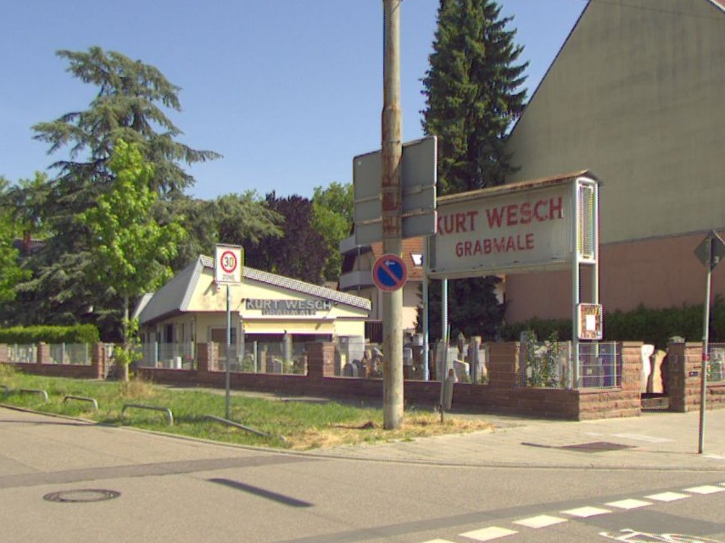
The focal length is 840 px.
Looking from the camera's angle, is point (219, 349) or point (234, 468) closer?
point (234, 468)

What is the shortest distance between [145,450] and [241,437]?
1618 mm

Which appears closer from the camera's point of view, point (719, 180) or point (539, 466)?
point (539, 466)

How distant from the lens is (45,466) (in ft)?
30.2

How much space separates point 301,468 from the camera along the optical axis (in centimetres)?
955

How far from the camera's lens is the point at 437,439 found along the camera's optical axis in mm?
12170

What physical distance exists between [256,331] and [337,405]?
1722 cm

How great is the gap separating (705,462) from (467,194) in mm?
8893

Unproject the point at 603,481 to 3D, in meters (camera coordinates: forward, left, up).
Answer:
(9.07, -2.56, -2.17)

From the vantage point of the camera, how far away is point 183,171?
73487 millimetres

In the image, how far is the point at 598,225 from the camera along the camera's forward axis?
33.1 m

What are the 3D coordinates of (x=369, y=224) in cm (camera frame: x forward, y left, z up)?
(6183, -41, 319)

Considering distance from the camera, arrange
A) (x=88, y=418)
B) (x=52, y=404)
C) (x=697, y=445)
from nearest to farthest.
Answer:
1. (x=697, y=445)
2. (x=88, y=418)
3. (x=52, y=404)

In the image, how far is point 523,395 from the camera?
15799 millimetres

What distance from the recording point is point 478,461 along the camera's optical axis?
10200mm

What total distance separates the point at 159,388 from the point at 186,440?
1025 centimetres

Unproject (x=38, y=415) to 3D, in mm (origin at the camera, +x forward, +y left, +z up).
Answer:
(15855, 6330, -2695)

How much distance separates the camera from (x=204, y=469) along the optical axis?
365 inches

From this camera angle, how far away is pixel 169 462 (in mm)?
9771

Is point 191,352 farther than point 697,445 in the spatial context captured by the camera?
Yes

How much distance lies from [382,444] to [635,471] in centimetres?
332

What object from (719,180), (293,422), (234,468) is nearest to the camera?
(234,468)

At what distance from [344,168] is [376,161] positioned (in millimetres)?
866
